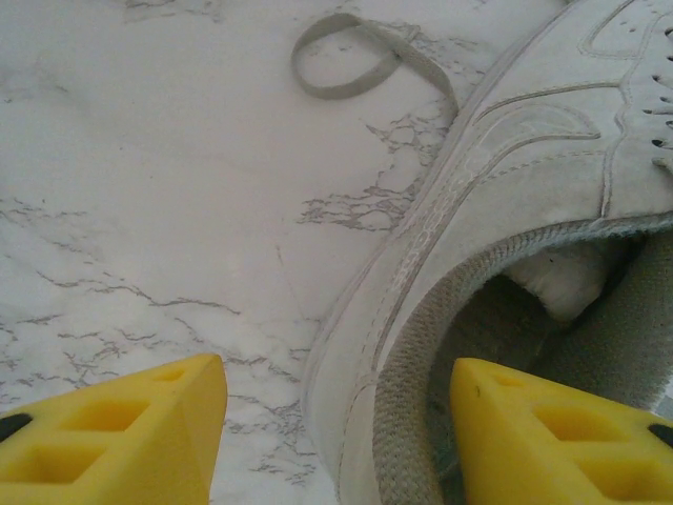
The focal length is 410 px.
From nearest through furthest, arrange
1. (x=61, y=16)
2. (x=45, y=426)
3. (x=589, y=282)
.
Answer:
(x=45, y=426), (x=589, y=282), (x=61, y=16)

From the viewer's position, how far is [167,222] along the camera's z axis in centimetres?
18.0

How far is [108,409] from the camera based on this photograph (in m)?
0.07

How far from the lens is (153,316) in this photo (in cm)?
17.4

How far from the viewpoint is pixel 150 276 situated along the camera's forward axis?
0.18m

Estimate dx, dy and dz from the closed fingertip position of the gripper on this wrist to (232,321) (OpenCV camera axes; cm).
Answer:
(-4.5, 0.1, 8.2)

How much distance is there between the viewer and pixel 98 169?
18.0 centimetres

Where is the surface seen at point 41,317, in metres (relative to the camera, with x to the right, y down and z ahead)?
(-0.121, 0.027, 0.168)

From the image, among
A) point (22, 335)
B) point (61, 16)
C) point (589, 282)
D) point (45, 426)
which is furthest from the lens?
point (61, 16)

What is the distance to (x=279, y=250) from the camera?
0.18 metres

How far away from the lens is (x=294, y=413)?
0.571 feet

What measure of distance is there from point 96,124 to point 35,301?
81mm

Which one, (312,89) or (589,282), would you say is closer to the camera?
(589,282)

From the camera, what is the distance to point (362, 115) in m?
0.20

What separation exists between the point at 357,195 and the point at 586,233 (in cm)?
11.1

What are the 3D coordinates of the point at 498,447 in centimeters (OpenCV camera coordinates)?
(2.8, 3.3, 6.9)

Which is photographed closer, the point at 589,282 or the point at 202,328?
the point at 589,282

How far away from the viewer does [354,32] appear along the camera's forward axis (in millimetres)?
205

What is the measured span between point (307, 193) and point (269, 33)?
8.3 cm

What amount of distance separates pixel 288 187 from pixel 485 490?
0.472ft

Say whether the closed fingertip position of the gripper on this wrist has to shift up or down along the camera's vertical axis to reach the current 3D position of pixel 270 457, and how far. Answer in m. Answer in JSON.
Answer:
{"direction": "down", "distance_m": 0.056}

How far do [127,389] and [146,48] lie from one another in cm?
17.5

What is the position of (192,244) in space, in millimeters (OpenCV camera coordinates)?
(-62, -3, 180)

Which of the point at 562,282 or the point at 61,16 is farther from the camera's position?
the point at 61,16

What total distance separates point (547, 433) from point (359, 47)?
7.60 inches

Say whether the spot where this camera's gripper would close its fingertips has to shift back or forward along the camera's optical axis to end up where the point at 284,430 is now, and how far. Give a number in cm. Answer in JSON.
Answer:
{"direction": "forward", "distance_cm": 7.7}

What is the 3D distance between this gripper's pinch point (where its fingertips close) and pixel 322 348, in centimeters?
7.5
